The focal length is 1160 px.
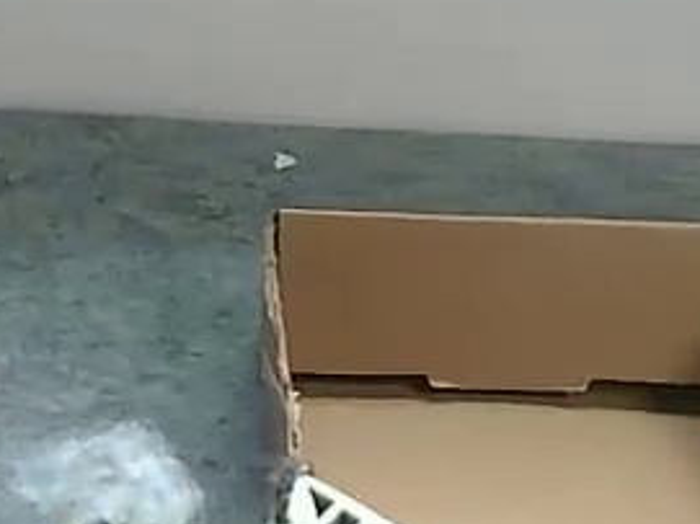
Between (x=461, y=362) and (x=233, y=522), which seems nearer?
(x=233, y=522)

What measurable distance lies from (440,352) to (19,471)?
13.0 centimetres

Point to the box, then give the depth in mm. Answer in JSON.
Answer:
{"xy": [517, 305], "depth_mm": 356}

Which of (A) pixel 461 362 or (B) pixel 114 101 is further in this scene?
(B) pixel 114 101

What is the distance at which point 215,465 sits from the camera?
326 millimetres

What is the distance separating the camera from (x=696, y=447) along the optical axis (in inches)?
14.15

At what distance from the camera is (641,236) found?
357 mm

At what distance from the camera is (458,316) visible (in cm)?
35.4

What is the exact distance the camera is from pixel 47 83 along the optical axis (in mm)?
476

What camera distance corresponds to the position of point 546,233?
1.155 ft

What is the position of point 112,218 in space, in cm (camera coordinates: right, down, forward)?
(-8.6, -1.6, 42.0)

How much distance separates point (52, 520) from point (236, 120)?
0.239m

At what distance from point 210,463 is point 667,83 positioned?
0.285 meters

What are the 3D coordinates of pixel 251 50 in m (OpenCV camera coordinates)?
(-0.040, -0.086, 0.480)

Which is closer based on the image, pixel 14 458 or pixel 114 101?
pixel 14 458

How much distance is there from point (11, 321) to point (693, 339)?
212mm

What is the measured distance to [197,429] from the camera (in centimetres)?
33.7

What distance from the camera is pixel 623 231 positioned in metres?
0.356
